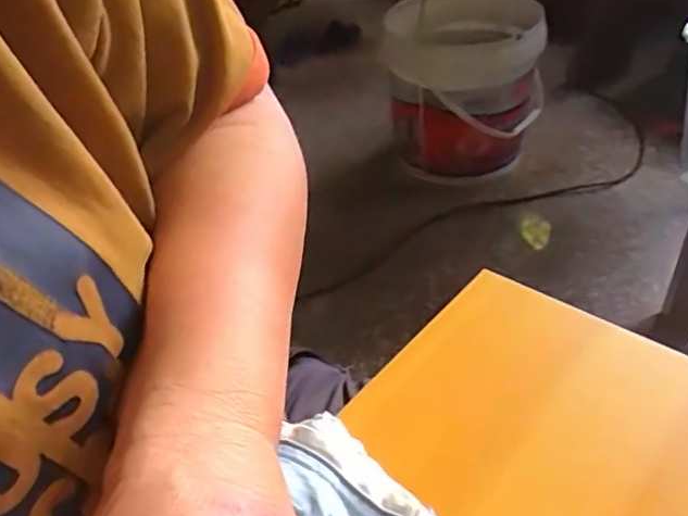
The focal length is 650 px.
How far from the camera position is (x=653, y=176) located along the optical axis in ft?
4.35

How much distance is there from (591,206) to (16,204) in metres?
1.28

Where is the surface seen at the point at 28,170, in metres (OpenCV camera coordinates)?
(-0.086, -0.024, 0.178)

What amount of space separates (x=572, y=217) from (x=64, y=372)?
3.918ft

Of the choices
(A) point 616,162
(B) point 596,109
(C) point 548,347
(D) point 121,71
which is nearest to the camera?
(D) point 121,71

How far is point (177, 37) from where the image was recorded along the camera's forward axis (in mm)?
231

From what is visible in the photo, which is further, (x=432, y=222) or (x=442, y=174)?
(x=442, y=174)

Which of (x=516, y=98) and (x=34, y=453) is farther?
(x=516, y=98)

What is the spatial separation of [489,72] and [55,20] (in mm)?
1123

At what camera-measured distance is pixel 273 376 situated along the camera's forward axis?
193mm

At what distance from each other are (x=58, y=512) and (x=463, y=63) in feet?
3.85

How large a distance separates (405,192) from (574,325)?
3.625 ft

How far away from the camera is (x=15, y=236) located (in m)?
0.17

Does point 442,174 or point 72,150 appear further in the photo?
point 442,174

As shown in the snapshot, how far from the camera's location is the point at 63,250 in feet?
0.60

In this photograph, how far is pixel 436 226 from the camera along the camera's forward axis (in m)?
1.26

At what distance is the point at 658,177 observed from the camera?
4.330 feet

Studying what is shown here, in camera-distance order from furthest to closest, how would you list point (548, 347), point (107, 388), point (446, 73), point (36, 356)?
point (446, 73) > point (548, 347) > point (107, 388) > point (36, 356)

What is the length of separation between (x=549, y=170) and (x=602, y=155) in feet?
0.39

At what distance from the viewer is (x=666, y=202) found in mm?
1251

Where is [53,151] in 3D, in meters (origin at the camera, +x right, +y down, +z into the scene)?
(-0.080, -0.029, 0.181)

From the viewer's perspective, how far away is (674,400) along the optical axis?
0.936 feet

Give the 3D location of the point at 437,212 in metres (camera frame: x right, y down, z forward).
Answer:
(0.187, -0.090, 1.308)
